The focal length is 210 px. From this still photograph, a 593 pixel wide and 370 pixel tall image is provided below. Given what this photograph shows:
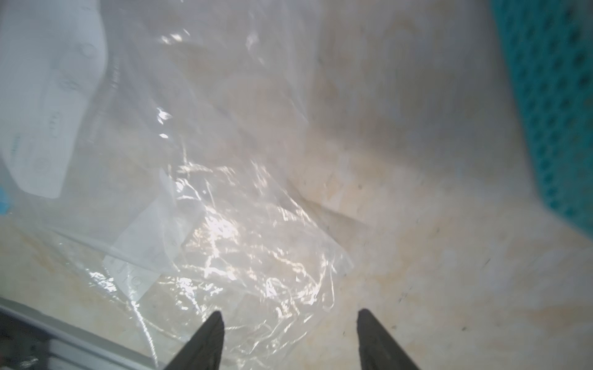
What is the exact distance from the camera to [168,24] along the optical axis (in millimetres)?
167

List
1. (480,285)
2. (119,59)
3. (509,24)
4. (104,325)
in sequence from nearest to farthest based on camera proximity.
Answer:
(509,24)
(119,59)
(480,285)
(104,325)

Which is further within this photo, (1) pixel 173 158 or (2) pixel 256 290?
(2) pixel 256 290

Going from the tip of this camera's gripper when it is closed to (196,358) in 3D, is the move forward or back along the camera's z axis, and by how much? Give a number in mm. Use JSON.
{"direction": "back", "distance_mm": 29}

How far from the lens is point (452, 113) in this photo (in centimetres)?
16.6

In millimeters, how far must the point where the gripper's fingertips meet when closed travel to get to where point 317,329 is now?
158

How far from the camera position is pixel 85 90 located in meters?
0.185

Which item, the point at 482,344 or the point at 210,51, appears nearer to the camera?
the point at 210,51

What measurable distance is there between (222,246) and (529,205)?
0.278m

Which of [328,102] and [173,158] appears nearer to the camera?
[328,102]

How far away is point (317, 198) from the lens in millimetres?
192

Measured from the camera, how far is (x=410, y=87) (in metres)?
0.164

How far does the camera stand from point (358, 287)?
21.0 centimetres

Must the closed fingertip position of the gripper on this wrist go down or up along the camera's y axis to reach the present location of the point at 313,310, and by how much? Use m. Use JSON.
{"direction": "down", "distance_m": 0.064}

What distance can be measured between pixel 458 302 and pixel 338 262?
0.123 metres

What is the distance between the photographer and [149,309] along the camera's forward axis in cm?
23.7

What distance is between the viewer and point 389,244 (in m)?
0.196

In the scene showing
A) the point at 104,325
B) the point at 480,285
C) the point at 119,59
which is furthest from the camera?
the point at 104,325

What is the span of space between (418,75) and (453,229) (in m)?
0.128

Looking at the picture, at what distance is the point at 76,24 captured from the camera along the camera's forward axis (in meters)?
0.172

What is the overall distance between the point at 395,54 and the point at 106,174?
27.8 centimetres

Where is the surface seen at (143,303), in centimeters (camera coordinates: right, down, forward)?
(-17.0, 11.5, 23.6)

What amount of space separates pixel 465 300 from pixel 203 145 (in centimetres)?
28.6

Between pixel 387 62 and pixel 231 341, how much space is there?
0.990 ft

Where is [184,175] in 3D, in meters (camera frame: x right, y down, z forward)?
(-0.102, -0.017, 0.196)

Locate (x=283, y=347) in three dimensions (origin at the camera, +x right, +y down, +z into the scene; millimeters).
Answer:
(-10, 160, 235)

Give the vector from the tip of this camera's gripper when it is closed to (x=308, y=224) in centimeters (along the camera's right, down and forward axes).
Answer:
(1.4, -2.5, 10.3)
